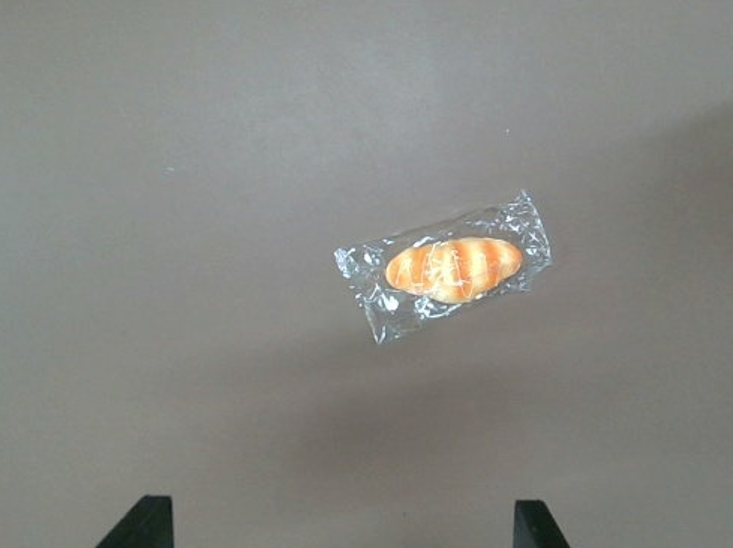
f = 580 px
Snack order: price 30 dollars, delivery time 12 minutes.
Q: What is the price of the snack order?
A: 30 dollars.
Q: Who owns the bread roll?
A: I can't tell who owns the bread roll from a photo.
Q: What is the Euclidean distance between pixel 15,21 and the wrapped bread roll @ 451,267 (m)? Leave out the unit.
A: 0.477
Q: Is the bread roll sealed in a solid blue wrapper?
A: No, the wrapper around the bread roll is clear.
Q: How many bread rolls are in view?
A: Just one.
